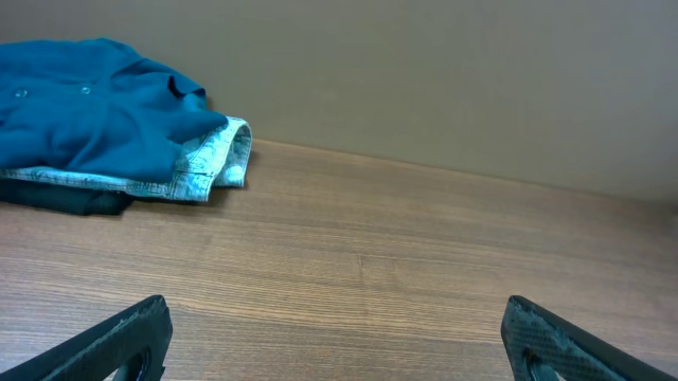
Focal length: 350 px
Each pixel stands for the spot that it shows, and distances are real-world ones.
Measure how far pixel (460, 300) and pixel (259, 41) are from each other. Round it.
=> 45 cm
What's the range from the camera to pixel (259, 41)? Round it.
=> 52 cm
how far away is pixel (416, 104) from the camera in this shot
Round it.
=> 58 cm
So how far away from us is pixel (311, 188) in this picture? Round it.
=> 49 cm
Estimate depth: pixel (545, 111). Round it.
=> 60 cm
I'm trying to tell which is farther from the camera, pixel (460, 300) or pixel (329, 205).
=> Pixel (329, 205)
